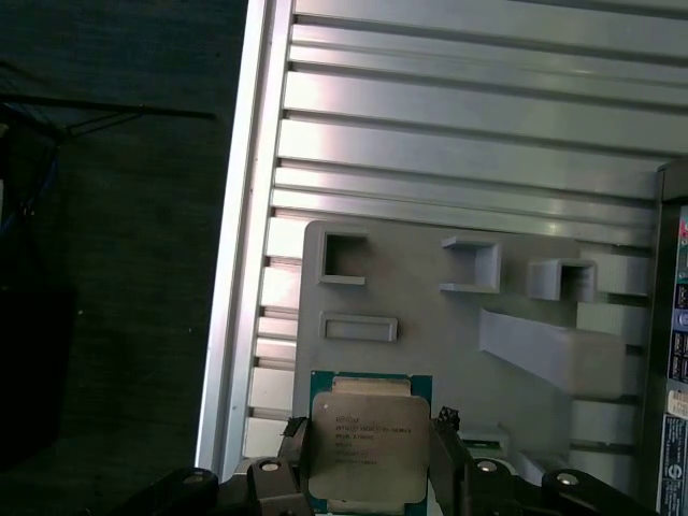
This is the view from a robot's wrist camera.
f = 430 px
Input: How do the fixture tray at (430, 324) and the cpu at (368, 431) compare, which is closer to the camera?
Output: The cpu.
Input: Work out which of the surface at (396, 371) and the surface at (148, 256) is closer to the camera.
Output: The surface at (396, 371).
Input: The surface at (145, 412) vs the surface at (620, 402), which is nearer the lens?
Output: The surface at (620, 402).
